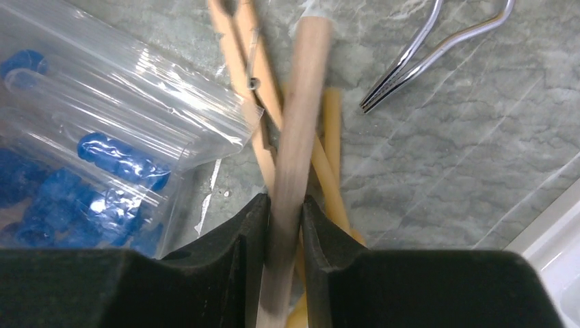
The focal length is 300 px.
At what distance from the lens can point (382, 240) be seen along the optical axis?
157mm

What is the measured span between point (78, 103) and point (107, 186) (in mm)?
36

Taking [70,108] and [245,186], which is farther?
[245,186]

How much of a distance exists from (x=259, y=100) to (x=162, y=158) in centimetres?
4.9

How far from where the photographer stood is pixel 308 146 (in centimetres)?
12.5

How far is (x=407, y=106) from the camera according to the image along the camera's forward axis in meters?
0.142

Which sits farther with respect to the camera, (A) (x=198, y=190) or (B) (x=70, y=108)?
(A) (x=198, y=190)

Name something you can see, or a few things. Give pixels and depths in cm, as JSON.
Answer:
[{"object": "wooden clamp", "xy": [301, 116], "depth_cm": 12.2}]

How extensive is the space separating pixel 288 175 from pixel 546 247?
0.131 m

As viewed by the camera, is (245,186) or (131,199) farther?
(245,186)

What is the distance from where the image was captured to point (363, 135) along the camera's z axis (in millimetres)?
146

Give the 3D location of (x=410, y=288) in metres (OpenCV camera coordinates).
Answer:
(0.012, 0.013, 0.031)

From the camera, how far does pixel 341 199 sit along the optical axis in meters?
0.144

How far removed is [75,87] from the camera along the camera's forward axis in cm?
12.2

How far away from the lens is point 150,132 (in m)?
0.123

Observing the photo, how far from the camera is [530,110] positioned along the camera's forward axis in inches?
5.55

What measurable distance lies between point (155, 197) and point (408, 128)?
0.120 metres

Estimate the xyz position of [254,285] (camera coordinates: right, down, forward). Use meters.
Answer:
(-0.013, 0.040, 0.095)
